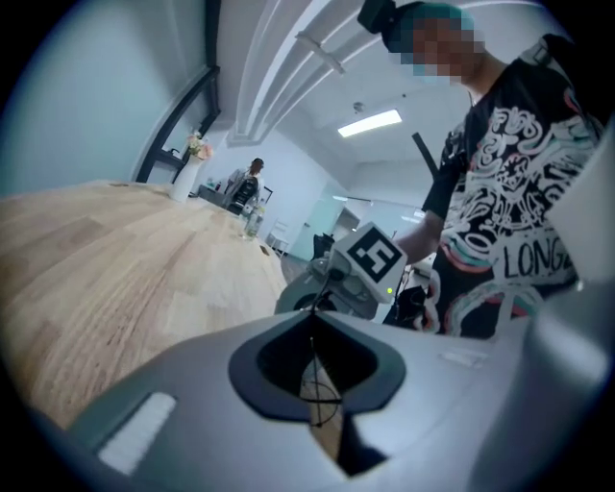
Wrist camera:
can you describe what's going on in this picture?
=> it's a fisheye view from a gripper in a bright indoor room, with a table on the left holding a vase of flowers and some bottles. someone in a black and white patterned shirt stands on the right, near a device with a black and white square marker on it. another person is further back in the room.
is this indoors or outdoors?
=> indoors, in a room with ceiling lights
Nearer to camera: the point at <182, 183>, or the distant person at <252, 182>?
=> The point at <182, 183>.
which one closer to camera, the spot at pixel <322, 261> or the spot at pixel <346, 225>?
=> The spot at pixel <322, 261>.
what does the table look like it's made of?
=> light-coloured wood
